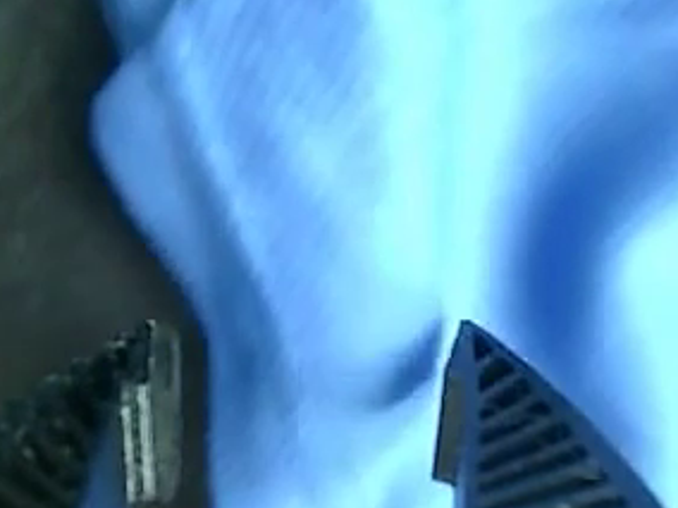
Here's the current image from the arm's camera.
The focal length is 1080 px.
Operator: What's the depth to the point at column 361, row 165 in metres?
Robot: ~0.119 metres
Operator: depth of the point at column 464, row 344
Give it in metres.
Robot: ~0.125 metres
Operator: Guess how far the point at column 390, row 504 is from the lens. Give it in metres.
Robot: ~0.136 metres
Operator: Depth to the point at column 519, row 392, please. Give it in metres.
Robot: ~0.117 metres
Operator: How much distance separates the camera from the point at column 89, row 137 in metres?
Robot: ~0.128 metres
Operator: What distance is there between the point at column 383, row 277 and the point at column 125, row 65 in metres?
Robot: ~0.038 metres
Operator: What's the distance from my viewpoint to the point at column 125, row 65 in metres?
Robot: ~0.120 metres
